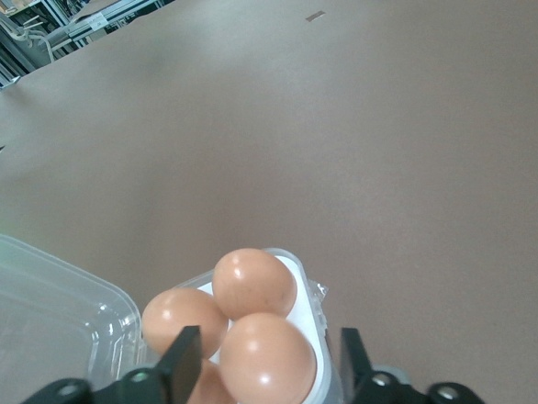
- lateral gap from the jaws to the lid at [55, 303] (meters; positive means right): -0.125
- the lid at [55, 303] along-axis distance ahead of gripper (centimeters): 3.7
